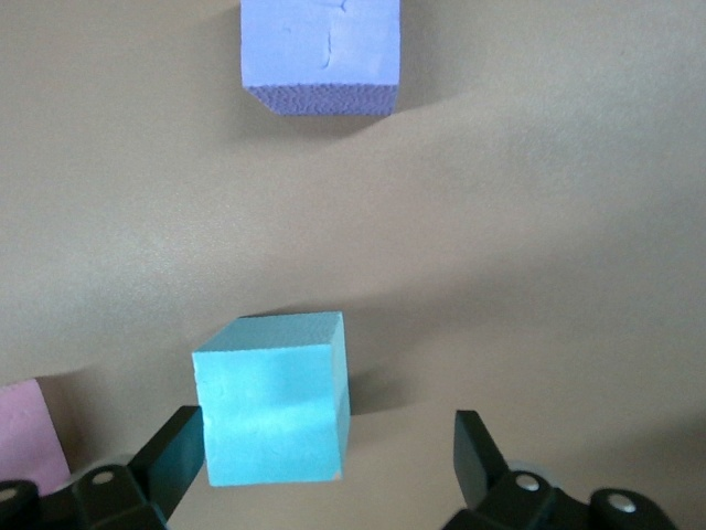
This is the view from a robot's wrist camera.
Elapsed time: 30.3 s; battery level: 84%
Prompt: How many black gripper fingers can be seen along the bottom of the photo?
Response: Two fingers

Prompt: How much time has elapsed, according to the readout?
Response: The elapsed time is 30.3 seconds.

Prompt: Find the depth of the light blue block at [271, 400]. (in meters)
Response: 0.176 m.

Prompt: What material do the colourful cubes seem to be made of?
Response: Foam

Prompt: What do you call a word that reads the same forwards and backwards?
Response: A palindrome

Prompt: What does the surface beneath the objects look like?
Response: It is a plain, smooth, beige-grey surface with soft shadows on it.

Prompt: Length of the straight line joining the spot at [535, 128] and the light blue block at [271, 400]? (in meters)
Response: 0.178 m.

